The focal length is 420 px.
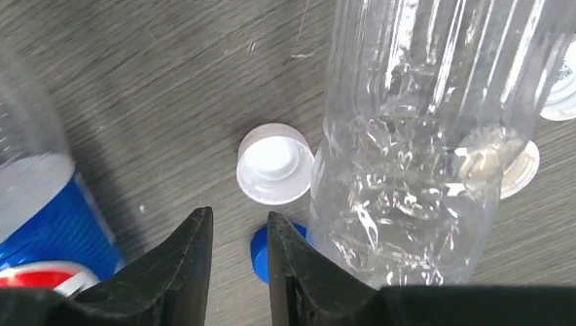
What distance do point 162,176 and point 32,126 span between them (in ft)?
0.182

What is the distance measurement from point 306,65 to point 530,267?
0.162 metres

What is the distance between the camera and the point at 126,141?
167 mm

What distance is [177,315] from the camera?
8.0 cm

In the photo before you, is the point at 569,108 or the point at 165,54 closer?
the point at 165,54

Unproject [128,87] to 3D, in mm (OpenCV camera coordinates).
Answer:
(-61, -29, 156)

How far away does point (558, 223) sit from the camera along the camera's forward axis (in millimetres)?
213

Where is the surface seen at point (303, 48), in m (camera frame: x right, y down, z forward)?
(0.005, -0.042, 0.158)

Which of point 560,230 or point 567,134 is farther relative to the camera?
point 560,230

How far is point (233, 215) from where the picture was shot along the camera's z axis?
191 millimetres

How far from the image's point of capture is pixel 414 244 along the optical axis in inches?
5.42

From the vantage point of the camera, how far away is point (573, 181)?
202 mm

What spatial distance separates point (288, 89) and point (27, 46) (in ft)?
0.321

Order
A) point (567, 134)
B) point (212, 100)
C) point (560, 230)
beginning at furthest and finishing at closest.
1. point (560, 230)
2. point (567, 134)
3. point (212, 100)

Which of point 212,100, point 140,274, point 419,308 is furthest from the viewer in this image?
point 212,100

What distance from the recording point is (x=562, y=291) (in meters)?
0.037

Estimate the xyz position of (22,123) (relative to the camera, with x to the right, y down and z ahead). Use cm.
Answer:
(-10.6, -1.6, 15.8)

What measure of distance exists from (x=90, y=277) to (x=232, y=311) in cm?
8.7

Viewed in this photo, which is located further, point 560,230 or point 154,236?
point 560,230

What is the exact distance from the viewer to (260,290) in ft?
0.708

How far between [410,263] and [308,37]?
8.6cm

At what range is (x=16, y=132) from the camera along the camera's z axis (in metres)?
0.159

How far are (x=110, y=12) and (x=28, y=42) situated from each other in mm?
33
